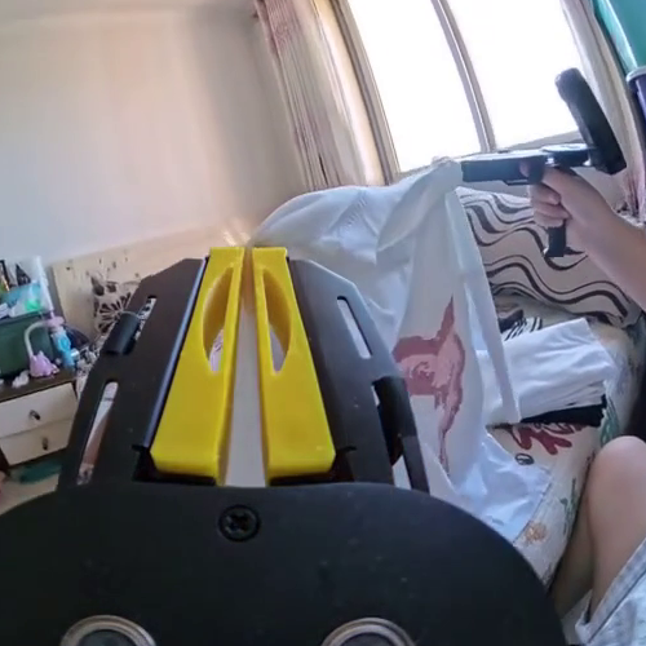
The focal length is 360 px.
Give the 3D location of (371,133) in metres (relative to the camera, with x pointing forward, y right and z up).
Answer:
(2.236, 0.370, 1.248)

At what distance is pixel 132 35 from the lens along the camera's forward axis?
69.84 inches

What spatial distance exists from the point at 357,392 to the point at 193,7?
3.203 meters

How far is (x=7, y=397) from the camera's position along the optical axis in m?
1.316

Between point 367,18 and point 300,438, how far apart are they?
276.9cm

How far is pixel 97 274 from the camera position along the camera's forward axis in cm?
189.3

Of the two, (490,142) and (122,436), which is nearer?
(122,436)

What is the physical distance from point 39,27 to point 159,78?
0.989 meters

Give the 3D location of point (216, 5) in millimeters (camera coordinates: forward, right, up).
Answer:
(2043, -754, 2486)

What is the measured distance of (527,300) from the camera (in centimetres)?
128.7

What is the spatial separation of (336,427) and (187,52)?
2992 mm

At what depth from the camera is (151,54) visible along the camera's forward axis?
1.900 meters

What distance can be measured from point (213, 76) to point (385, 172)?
4.945ft

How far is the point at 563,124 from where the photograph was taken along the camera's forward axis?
142.2 centimetres

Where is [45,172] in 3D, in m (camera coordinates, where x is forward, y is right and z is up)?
(1.647, -1.690, 0.859)

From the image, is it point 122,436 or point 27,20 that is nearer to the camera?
point 122,436

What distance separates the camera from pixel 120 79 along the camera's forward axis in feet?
5.935

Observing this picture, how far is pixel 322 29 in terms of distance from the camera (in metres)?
1.950

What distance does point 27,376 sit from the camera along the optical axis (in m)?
1.451

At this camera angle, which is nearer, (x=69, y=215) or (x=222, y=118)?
(x=69, y=215)

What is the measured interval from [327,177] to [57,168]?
1794 millimetres
